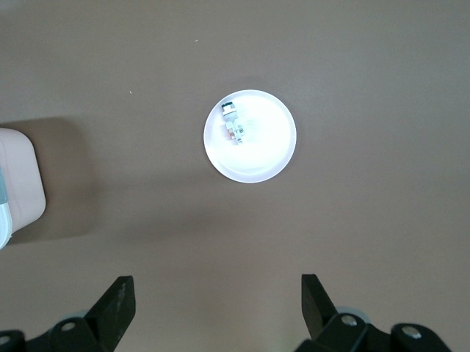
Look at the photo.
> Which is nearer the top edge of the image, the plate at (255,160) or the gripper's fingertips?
the plate at (255,160)
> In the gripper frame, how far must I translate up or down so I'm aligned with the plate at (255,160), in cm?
4.3 centimetres up
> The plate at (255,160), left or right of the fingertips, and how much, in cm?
5.3 centimetres right
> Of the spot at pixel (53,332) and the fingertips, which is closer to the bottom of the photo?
the spot at pixel (53,332)
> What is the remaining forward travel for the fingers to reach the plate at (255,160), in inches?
17.1 inches
